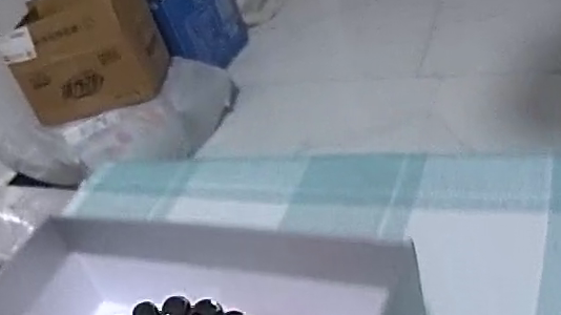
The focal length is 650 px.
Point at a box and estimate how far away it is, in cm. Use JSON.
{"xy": [85, 48], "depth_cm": 116.0}
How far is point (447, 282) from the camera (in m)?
0.270
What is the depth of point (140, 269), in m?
0.305
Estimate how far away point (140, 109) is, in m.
1.194
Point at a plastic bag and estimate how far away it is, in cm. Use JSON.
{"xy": [172, 125], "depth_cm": 118.8}
